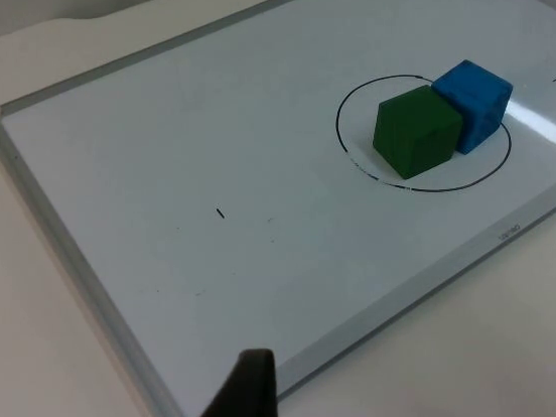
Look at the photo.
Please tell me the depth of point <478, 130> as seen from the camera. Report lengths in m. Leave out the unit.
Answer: 0.517
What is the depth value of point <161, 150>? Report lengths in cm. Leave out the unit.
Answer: 55.2
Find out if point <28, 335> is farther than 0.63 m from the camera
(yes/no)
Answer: no
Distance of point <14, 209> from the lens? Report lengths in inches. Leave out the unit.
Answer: 20.2
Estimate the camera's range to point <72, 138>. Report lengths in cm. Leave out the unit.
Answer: 56.6
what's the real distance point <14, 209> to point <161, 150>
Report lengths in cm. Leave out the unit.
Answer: 12.9
